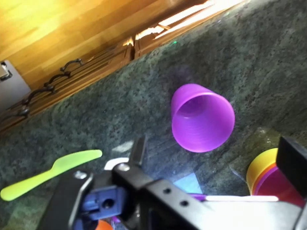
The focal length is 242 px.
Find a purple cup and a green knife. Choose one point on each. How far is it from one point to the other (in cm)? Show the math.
Purple cup: pixel (203, 118), depth ≈ 35.6 cm
Green knife: pixel (51, 171), depth ≈ 38.0 cm
Gap in the image plane ≈ 24.9 cm
Depth gap = 38.0 - 35.6 = 2.4 cm
Distance = √(gap in the image plane² + depth gap²) = √(24.9² + 2.4²) = 25.0 cm
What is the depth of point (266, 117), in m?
0.391
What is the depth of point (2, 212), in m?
0.401
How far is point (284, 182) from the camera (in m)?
0.429
